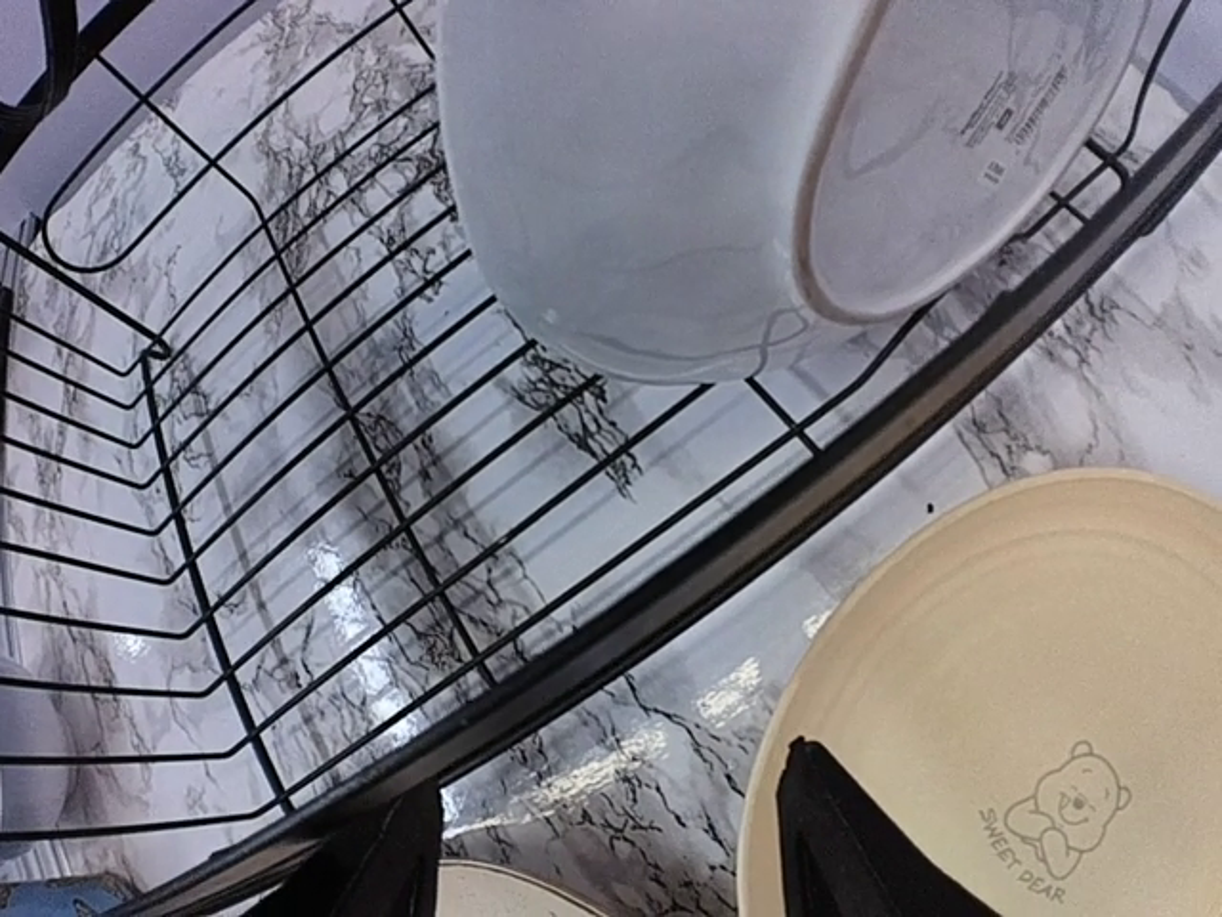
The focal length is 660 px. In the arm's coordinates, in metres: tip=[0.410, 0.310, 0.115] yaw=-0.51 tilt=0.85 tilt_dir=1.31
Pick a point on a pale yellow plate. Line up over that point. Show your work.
Pale yellow plate: pixel (1012, 709)
Where the gripper would land: (693, 733)
Gap right in the picture ~ 0.098 m
Gap up in the picture ~ 0.000 m
Picture right, in the arm's axes = (cos(yaw), sin(yaw)) = (cos(-0.51), sin(-0.51)) = (0.873, -0.488)
Picture up, in the arm's axes = (-sin(yaw), cos(yaw)) = (0.488, 0.873)
Move = gap right * picture right + gap up * picture up = 0.098 * (0.873, -0.488) + 0.000 * (0.488, 0.873) = (0.086, -0.048) m
Target = tip + move = (0.410, 0.310) + (0.086, -0.048) = (0.496, 0.262) m
Distance to move = sqrt(0.086**2 + (-0.048)**2) = 0.098 m
Lined up to begin with (within 0.02 m)? 0.098 >= 0.02, so no
